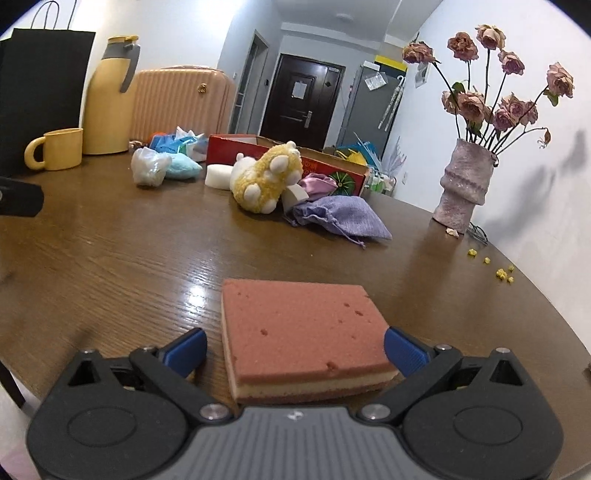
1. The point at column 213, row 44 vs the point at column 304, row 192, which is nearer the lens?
the point at column 304, row 192
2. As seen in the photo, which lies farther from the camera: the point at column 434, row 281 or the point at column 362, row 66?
the point at column 362, row 66
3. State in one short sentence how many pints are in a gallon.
There are 8 pints in a gallon.
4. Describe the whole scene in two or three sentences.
A gripper with blue pads is positioned around a reddish-brown, sponge-like block on a brown wooden table. Farther back are a yellow mug and jug, a plush toy, a purple pouch, a red box and a vase of dried flowers. Behind the table are a peach-coloured suitcase, a grey cabinet and a dark door set in white walls.
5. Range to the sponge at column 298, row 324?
13.7 centimeters
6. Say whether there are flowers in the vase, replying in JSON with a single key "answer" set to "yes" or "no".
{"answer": "yes"}
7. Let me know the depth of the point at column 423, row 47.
39.5 centimeters
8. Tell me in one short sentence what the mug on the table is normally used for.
It is normally used for drinking beverages such as coffee or tea.
